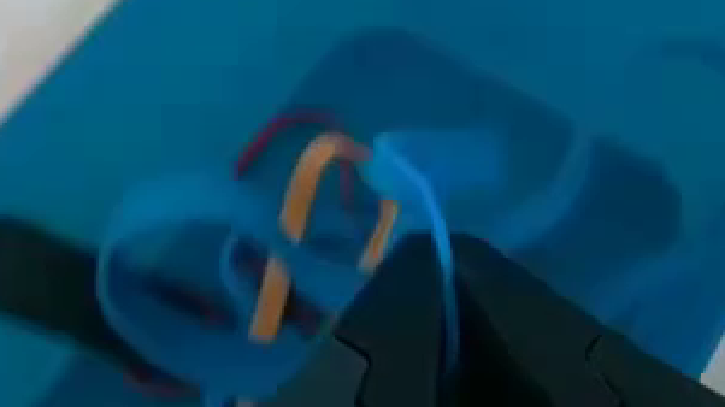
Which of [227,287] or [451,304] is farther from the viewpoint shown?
[227,287]

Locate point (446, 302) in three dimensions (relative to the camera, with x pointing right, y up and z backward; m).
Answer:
(0.009, -0.011, -0.087)

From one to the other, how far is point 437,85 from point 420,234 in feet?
0.36

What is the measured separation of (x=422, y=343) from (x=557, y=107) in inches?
5.60

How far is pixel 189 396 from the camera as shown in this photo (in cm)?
18.8

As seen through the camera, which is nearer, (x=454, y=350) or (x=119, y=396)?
(x=454, y=350)

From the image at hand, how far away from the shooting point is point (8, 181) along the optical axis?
151 millimetres

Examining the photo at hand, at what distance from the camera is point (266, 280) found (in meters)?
0.18

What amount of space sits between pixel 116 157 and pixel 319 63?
0.07 meters

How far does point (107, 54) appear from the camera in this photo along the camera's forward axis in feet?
0.51

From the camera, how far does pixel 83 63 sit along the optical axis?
15.1 cm

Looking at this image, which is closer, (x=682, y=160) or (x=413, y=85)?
(x=682, y=160)

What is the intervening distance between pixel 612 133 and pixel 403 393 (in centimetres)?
15.0

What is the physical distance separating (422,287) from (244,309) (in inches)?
4.13

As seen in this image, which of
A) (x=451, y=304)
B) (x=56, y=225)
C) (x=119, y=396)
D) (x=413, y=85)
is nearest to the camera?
(x=451, y=304)

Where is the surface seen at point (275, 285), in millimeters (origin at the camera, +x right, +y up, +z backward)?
(-20, -18, -179)

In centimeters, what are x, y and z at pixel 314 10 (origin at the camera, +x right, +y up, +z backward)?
(-1.3, 5.2, -20.6)

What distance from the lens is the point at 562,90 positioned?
0.20 meters

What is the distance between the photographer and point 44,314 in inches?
6.33

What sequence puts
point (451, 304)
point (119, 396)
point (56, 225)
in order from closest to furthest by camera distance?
1. point (451, 304)
2. point (56, 225)
3. point (119, 396)

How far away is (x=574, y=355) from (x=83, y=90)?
0.385 ft

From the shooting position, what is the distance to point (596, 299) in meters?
0.18

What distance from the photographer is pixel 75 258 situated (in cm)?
16.2
